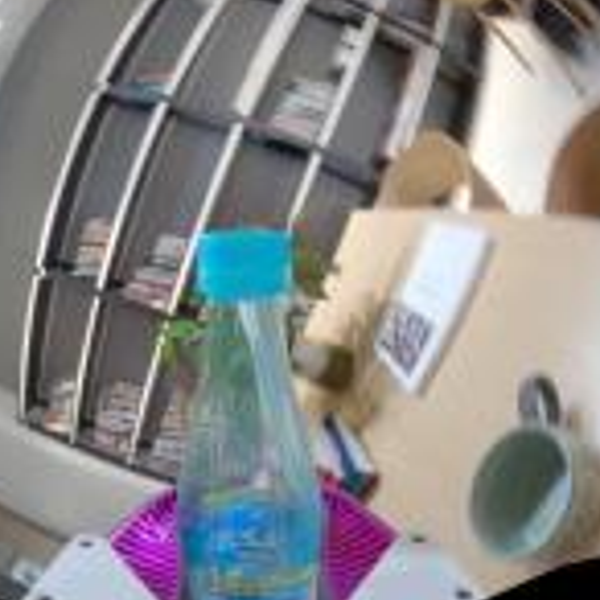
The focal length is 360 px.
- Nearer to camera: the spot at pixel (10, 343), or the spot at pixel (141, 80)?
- the spot at pixel (141, 80)
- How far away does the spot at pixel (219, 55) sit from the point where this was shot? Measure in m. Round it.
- 1.7m
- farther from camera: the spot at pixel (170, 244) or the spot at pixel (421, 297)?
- the spot at pixel (170, 244)
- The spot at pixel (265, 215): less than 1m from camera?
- nope
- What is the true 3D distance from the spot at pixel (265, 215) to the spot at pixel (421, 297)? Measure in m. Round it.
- 1.6m
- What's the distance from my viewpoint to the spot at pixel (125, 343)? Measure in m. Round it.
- 2.0m
